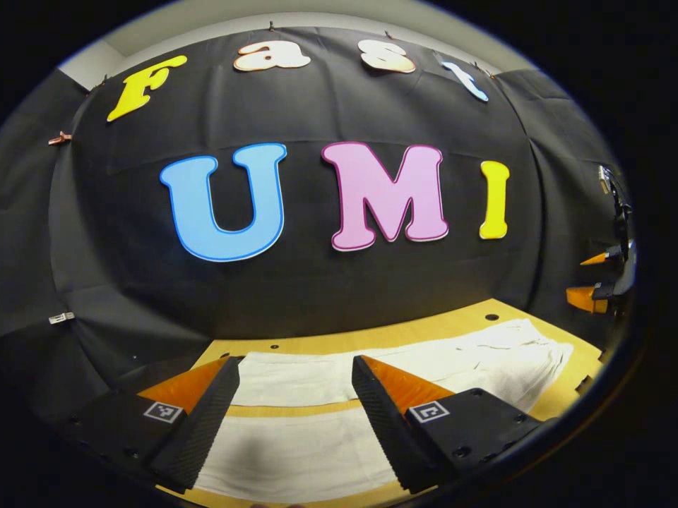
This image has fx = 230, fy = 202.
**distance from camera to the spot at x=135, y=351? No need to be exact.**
Looks like 45 centimetres.

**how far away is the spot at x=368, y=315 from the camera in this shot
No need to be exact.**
66 centimetres.

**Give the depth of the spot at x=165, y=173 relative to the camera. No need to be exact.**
Maybe 42 centimetres.

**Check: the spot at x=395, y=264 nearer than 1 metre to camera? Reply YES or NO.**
YES

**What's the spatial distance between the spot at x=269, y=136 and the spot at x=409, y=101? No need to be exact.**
They're about 45 centimetres apart.

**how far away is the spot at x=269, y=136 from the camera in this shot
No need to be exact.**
Close to 47 centimetres.

